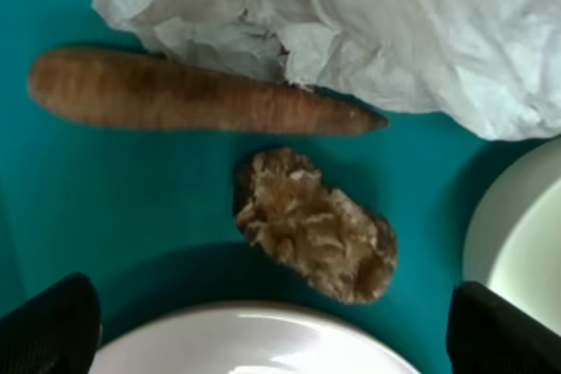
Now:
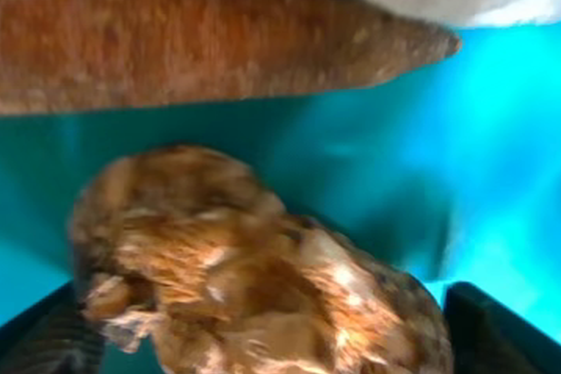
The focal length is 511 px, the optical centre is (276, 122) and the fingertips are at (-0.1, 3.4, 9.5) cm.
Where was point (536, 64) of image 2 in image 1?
[422, 138]
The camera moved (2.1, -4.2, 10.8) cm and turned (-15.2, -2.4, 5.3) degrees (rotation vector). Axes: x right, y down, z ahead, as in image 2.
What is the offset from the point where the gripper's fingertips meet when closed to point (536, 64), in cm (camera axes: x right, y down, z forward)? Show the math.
Same point in image 1: (422, 138)
Lens distortion: small
Without the rotation = (422, 138) rotated by (15.2, 2.4, -5.3) degrees = (445, -16)
Shift in x = 445 − 536 = -91 px
Pixels from centre = 445 − 276 = 169 px
Depth = (focal length × move right − pixels from centre × move ahead) ÷ shift = (511 × 2.1 − 169 × 10.8) ÷ (-91) = (1073.1 − 1825.2) ÷ (-91) = -752.1 ÷ (-91) = 8.3 cm
Right of the camera = (x − centre x) × depth ÷ focal length = (536 − 276) × 8.3 ÷ 511 = 4.2 cm
Down from the camera = (y − centre y) × depth ÷ focal length = (64 − 122) × 8.3 ÷ 511 = -0.9 cm
From the fingertips = (right, down, depth) − fingertips = (4.2, -0.9, 8.3) − (-0.1, 3.4, 9.5) = (4.3, -4.3, -1.2) cm
Between the fingers? no
